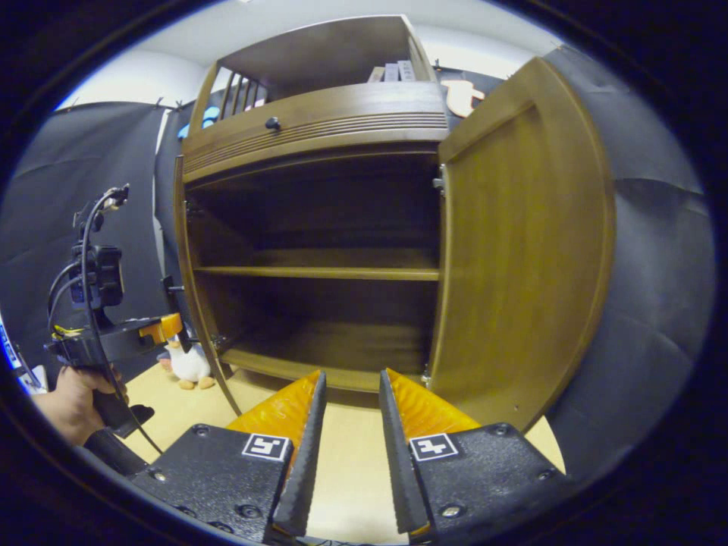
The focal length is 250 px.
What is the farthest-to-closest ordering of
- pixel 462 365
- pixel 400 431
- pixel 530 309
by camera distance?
pixel 462 365 > pixel 530 309 > pixel 400 431

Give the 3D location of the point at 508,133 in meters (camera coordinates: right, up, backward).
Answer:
(0.103, 0.112, -0.122)

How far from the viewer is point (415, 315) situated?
751 millimetres

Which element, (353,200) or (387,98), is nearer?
(387,98)

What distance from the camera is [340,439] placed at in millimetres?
412

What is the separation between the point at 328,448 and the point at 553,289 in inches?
20.66

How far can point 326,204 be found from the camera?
0.653m

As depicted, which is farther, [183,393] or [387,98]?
[183,393]

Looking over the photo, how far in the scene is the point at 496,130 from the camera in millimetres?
138

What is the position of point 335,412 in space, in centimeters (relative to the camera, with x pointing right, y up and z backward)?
(-6.5, -38.5, -50.3)

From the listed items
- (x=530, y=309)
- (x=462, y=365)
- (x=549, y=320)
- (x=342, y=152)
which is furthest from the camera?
(x=342, y=152)

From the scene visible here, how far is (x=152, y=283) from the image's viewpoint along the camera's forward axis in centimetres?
82.1

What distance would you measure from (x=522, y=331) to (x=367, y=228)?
0.558m

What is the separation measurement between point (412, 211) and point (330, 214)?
22.7 centimetres

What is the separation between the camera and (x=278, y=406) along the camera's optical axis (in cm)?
9.5

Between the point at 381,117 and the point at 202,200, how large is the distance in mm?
448

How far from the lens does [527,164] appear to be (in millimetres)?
113

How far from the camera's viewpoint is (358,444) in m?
0.394

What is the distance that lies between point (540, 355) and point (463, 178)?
0.220 meters

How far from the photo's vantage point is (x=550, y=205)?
9.9 centimetres

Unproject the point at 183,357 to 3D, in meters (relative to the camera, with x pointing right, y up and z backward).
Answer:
(-0.506, -0.269, -0.510)

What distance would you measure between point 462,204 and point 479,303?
131 millimetres

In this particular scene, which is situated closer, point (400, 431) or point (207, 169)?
point (400, 431)
